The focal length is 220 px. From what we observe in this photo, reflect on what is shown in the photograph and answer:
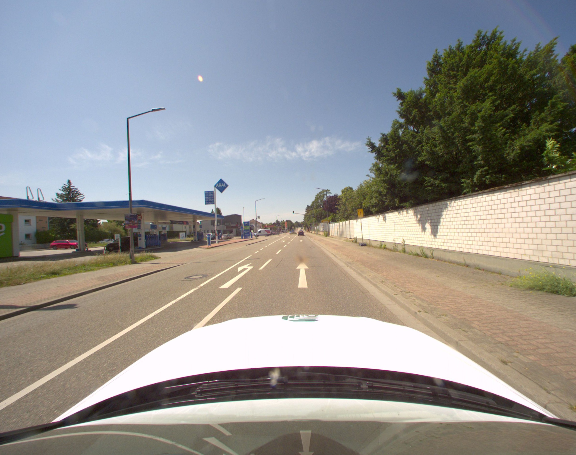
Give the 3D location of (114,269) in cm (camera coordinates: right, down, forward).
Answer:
(-842, 200, 1126)

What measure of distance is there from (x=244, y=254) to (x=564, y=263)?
48.0 ft

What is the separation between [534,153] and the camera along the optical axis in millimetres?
7625

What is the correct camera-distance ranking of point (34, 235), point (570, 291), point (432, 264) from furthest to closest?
point (34, 235) → point (432, 264) → point (570, 291)

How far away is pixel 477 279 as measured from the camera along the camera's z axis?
17.4 feet

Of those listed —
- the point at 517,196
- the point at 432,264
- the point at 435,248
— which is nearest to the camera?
the point at 517,196

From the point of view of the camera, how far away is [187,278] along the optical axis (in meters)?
8.10

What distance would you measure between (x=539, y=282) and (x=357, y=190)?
56.7 ft

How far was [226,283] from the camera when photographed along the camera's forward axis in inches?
264

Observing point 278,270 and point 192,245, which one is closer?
point 278,270

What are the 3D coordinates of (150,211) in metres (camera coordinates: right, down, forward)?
(-15.27, -1.77, 25.70)

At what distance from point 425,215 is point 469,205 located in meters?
2.51

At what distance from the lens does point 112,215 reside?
28.9 m

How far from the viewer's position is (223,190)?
32.1m

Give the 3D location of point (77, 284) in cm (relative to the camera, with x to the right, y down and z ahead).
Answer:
(-708, 189, 788)

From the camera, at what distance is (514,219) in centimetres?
534

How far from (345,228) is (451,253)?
1873 cm

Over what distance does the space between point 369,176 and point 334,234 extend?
21602mm

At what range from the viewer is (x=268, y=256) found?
13442 mm

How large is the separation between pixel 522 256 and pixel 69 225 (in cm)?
7696

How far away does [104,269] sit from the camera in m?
11.2

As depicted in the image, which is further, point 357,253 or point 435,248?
point 357,253
